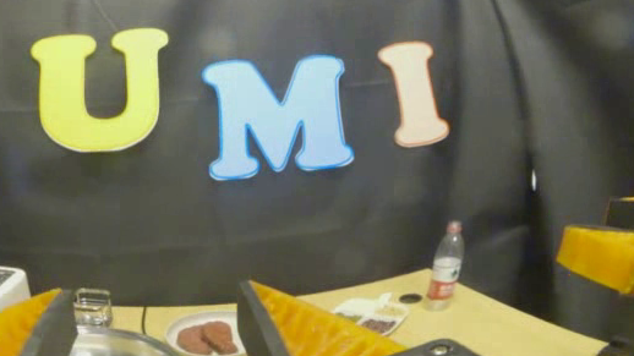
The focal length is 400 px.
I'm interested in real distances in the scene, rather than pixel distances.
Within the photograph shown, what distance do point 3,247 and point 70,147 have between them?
28.3cm

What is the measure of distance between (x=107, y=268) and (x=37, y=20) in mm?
537

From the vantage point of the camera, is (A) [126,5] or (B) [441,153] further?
(B) [441,153]

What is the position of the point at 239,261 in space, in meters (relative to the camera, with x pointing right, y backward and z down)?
(-0.132, -0.703, 0.175)

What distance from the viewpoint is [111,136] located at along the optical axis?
0.588m

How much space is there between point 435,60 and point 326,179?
1.189 ft

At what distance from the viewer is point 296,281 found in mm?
748

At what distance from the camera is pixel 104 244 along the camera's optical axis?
2.040 feet

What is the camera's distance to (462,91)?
786mm

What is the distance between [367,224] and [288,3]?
1.619ft

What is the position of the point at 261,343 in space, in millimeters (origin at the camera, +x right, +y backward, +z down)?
(-12, -114, 59)

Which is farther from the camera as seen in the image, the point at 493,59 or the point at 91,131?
the point at 493,59

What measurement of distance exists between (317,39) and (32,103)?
21.39 inches

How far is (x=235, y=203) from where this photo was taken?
68.0 cm

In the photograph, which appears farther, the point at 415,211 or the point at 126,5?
the point at 415,211

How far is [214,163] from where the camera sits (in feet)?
2.146

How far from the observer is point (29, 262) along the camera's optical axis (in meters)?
0.585

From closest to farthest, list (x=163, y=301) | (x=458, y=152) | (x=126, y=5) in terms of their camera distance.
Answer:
(x=126, y=5) → (x=163, y=301) → (x=458, y=152)

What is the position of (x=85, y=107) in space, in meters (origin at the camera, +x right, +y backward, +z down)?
(-0.389, -0.566, -0.130)

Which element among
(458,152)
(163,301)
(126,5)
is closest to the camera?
(126,5)

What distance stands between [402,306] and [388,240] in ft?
0.658

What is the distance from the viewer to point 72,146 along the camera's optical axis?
56.6cm

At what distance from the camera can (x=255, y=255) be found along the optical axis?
71.0 cm
